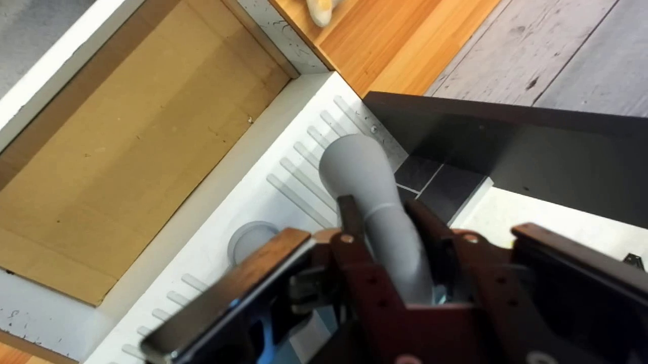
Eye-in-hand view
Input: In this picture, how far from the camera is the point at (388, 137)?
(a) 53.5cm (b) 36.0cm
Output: (b) 36.0cm
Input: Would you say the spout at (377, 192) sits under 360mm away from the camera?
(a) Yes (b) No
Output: (a) Yes
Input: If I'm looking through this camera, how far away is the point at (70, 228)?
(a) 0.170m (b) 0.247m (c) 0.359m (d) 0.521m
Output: (c) 0.359m
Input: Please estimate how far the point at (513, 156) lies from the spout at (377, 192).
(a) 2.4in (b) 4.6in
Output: (b) 4.6in
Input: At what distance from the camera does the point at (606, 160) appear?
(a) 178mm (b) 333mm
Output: (a) 178mm
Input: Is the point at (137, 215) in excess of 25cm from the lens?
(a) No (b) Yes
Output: (b) Yes
